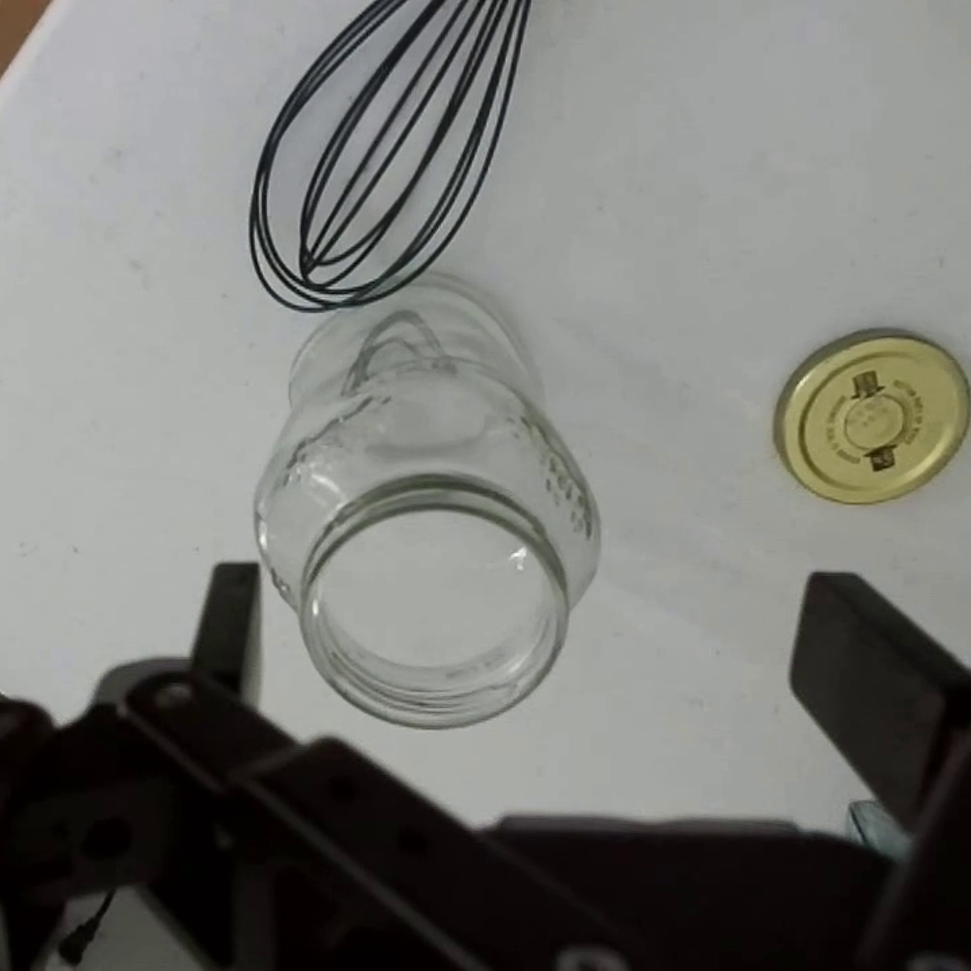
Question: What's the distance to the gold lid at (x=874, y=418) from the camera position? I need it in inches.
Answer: 14.1 inches

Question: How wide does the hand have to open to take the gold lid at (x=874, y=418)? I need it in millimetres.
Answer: 68 millimetres

